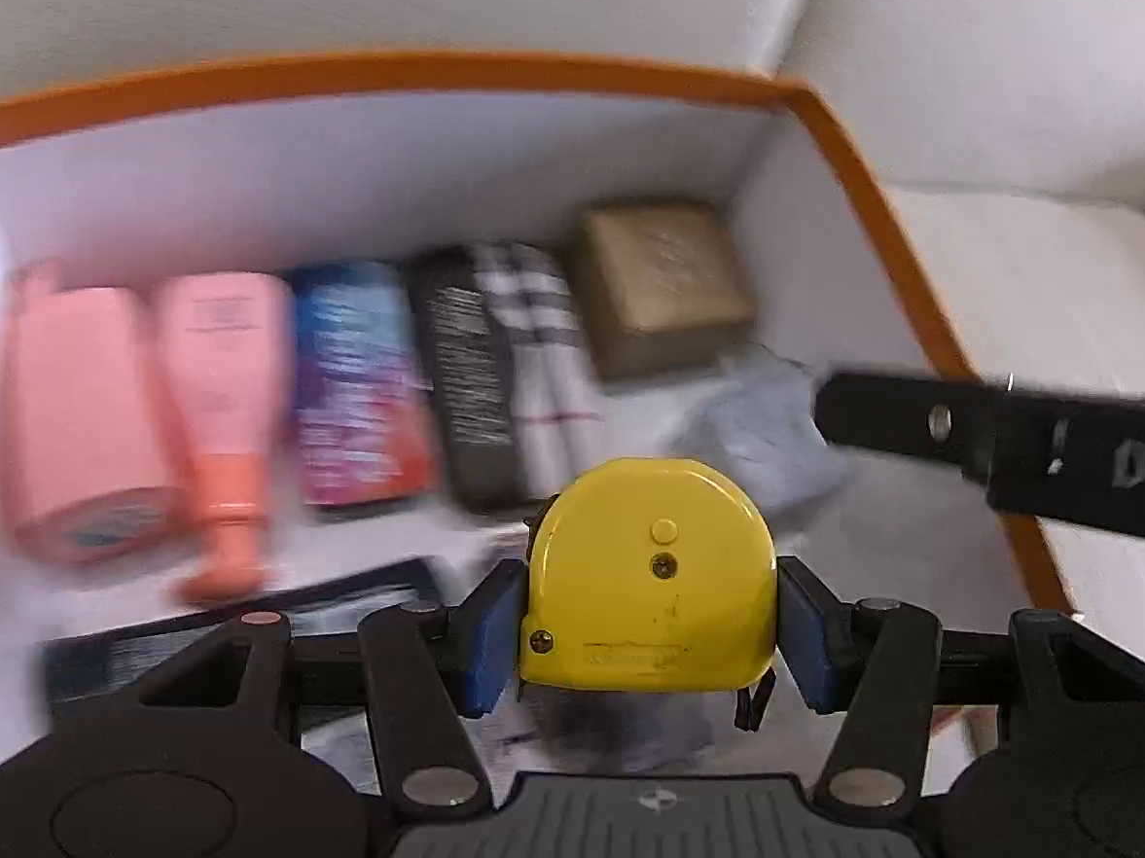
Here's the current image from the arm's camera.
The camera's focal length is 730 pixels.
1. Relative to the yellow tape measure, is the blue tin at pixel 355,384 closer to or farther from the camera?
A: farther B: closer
A: farther
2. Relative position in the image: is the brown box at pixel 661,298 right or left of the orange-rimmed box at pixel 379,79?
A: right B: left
A: right
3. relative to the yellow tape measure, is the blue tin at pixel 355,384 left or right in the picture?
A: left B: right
A: left
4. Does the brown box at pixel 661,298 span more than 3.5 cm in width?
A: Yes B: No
A: Yes
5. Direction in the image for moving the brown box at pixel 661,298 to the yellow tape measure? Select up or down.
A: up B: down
B: down
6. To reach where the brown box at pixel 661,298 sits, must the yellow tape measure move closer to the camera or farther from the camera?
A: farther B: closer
A: farther
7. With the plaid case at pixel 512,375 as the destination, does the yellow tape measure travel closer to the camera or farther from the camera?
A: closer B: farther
B: farther
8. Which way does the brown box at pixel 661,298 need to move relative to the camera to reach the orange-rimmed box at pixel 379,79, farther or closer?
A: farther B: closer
B: closer
